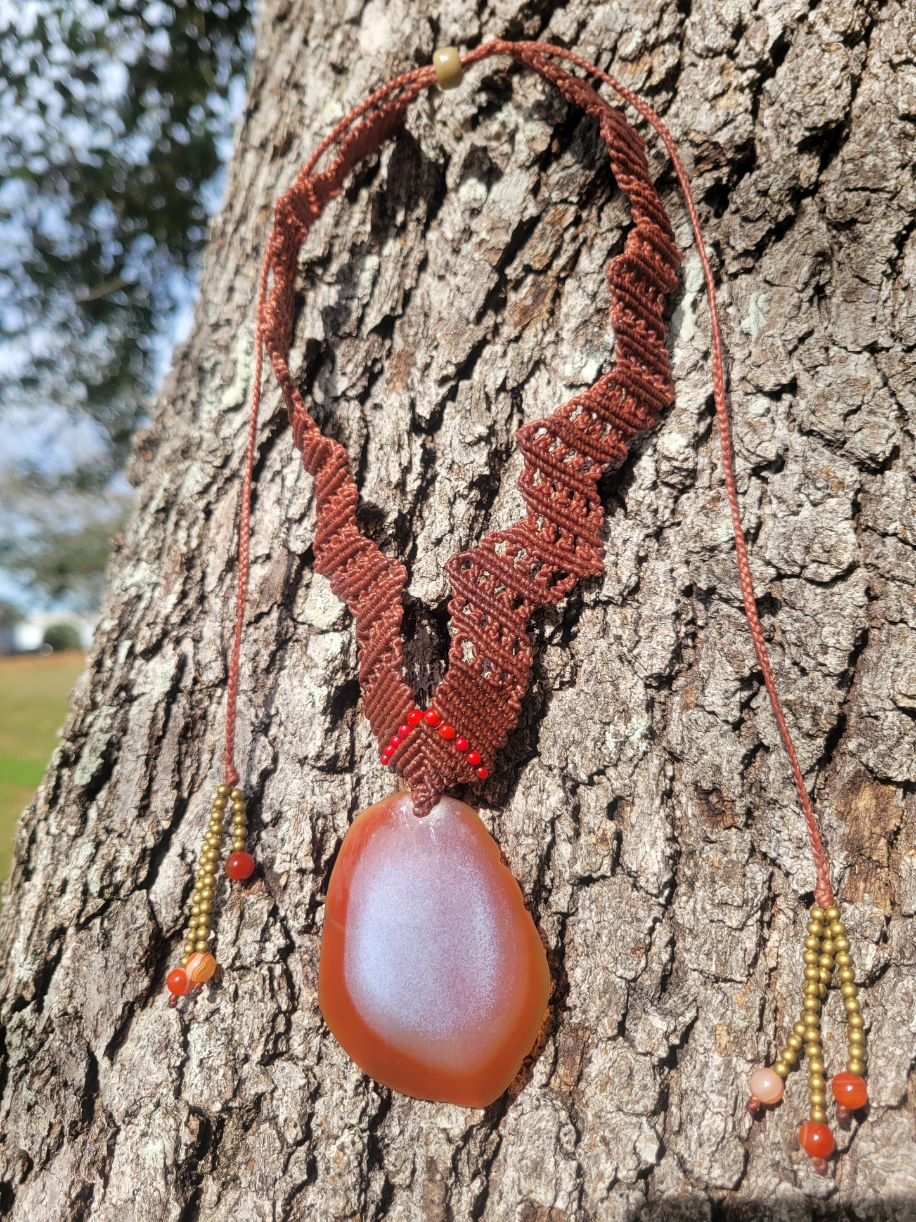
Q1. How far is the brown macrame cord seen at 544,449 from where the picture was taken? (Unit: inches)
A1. 7.7 inches

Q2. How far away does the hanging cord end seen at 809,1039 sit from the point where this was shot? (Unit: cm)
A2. 17.1 centimeters

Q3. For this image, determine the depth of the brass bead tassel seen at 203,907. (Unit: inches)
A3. 7.6 inches

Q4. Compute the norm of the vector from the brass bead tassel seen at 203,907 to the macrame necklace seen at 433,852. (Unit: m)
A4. 0.053 meters

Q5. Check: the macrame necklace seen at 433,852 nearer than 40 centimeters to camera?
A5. yes

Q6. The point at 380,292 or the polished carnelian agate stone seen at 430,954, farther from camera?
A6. the point at 380,292

